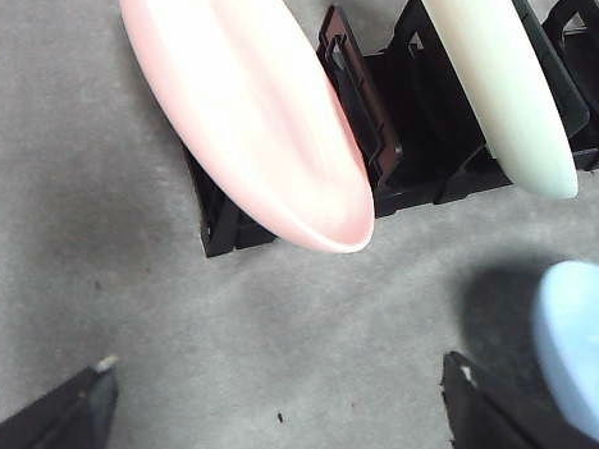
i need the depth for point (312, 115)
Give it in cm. 33.5
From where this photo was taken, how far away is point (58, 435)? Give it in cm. 9.4
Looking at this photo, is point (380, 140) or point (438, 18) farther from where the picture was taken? point (380, 140)
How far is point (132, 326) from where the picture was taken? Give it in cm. 31.6
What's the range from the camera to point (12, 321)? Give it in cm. 30.2
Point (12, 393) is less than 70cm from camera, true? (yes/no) yes
